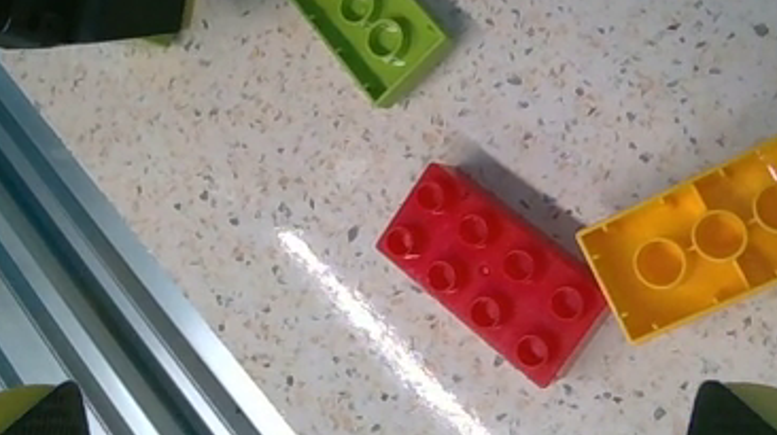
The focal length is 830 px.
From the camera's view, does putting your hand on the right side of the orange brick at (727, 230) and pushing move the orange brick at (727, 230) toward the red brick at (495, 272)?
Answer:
yes
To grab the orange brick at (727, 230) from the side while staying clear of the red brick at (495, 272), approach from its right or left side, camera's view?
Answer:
right
